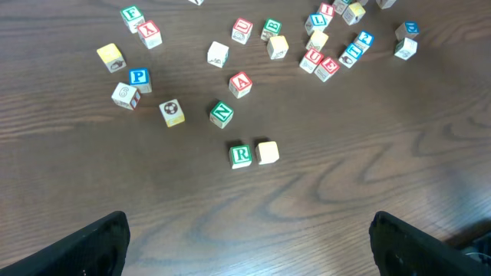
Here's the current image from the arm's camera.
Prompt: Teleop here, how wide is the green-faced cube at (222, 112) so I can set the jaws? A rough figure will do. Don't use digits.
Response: Four centimetres.

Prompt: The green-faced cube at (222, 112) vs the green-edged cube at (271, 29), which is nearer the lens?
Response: The green-faced cube.

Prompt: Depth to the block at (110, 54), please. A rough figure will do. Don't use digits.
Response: Forty-one centimetres.

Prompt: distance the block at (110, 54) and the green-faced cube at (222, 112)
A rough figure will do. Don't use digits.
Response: Twenty-one centimetres.

